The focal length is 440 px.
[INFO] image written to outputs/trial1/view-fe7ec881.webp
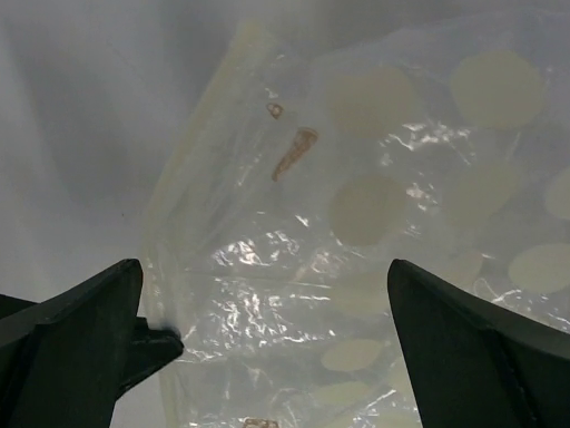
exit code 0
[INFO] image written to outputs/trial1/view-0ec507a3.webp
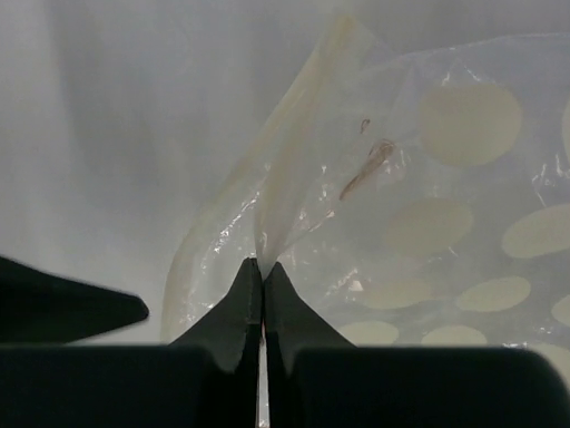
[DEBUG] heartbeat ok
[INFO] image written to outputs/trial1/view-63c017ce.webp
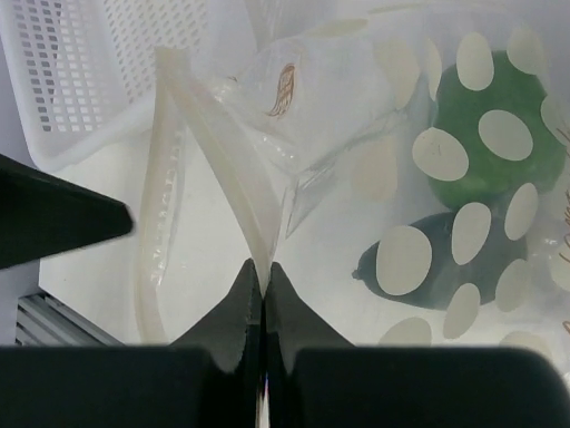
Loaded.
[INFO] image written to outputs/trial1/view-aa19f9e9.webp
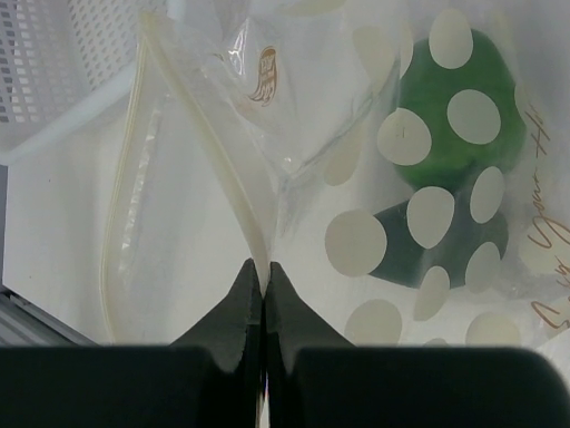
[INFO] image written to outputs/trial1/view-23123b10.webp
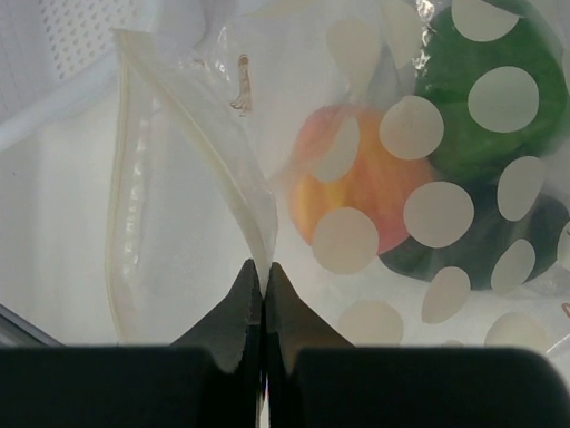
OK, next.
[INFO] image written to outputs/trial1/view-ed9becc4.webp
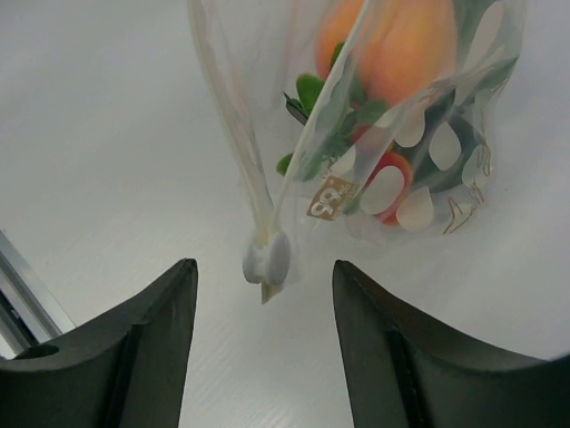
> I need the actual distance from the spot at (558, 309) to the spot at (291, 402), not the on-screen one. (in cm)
18.4 cm.
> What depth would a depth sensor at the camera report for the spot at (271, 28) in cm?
37.0 cm.
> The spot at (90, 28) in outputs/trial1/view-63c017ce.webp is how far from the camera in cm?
49.9 cm.
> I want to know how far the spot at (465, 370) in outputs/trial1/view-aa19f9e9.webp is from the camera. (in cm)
3.3 cm.
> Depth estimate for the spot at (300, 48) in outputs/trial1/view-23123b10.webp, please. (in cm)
29.8 cm.
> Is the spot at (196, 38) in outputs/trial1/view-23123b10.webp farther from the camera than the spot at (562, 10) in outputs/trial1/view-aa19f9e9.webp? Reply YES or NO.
YES.
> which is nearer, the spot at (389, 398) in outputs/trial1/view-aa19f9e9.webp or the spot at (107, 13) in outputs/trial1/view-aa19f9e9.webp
The spot at (389, 398) in outputs/trial1/view-aa19f9e9.webp.
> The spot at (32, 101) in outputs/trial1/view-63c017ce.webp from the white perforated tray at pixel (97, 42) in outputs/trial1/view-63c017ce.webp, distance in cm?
11.5 cm.
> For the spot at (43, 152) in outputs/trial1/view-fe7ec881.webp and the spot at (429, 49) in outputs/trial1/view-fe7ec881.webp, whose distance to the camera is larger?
The spot at (43, 152) in outputs/trial1/view-fe7ec881.webp.
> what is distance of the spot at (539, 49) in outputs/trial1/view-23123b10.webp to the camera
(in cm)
21.3 cm.
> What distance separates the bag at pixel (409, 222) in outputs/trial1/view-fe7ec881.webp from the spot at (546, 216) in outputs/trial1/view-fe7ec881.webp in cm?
7.0 cm.
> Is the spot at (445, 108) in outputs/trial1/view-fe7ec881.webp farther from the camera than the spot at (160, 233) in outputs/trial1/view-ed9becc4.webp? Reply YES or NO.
NO.
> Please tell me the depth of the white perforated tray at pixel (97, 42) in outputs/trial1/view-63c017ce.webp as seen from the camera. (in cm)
49.9 cm.
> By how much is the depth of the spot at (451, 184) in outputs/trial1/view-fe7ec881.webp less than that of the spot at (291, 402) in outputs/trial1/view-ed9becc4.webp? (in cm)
4.3 cm.
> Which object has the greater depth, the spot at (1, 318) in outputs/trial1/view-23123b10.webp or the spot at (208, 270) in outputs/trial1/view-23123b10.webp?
The spot at (1, 318) in outputs/trial1/view-23123b10.webp.
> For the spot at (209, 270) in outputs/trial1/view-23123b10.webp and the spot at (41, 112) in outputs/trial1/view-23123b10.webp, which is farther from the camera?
The spot at (209, 270) in outputs/trial1/view-23123b10.webp.
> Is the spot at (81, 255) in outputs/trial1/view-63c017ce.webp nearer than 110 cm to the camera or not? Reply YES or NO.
YES.
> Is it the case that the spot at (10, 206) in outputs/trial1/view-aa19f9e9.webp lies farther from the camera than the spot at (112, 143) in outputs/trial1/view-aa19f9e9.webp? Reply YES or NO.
YES.
